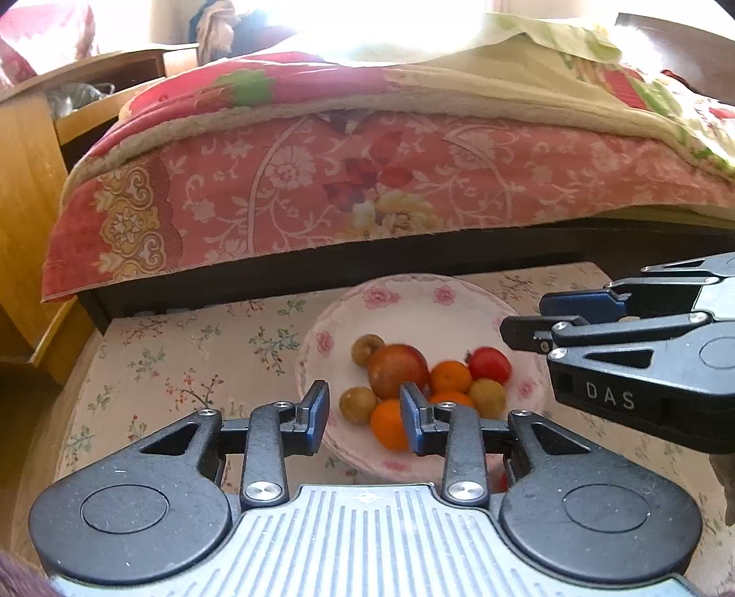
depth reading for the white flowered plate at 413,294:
299 mm
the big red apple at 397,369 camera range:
223 mm
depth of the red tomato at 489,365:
233 mm
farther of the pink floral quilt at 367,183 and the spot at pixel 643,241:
the spot at pixel 643,241
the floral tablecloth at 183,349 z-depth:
291 mm
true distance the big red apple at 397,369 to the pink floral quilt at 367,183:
163 mm
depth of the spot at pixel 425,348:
277 mm
